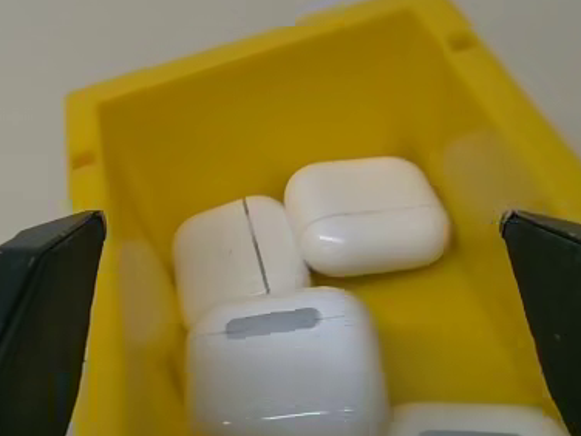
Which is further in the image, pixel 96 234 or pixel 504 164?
pixel 504 164

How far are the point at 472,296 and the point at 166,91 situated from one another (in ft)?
0.36

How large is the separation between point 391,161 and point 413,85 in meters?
0.03

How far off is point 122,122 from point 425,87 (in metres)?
0.09

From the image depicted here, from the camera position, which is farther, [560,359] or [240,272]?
[240,272]

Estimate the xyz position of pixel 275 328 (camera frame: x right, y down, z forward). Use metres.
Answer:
(-0.004, 0.029, 0.160)

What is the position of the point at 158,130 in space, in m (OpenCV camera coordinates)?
(-0.042, -0.028, 0.190)

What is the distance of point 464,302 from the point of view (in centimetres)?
18.8

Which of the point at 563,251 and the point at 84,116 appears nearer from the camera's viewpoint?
the point at 563,251

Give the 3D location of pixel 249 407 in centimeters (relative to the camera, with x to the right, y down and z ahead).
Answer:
(-1.0, 4.6, 14.8)

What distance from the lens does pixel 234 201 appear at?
21.0 cm

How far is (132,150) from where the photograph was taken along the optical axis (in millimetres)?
188

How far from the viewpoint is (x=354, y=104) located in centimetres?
19.8

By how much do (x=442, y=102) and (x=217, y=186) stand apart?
0.08 meters

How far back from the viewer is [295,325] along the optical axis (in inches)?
6.28

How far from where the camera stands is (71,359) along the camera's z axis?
82mm

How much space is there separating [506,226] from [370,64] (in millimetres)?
99

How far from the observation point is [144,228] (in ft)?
0.61

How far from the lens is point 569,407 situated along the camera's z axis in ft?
0.28

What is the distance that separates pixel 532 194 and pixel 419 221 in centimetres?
4.7

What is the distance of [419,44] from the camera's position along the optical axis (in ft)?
0.58
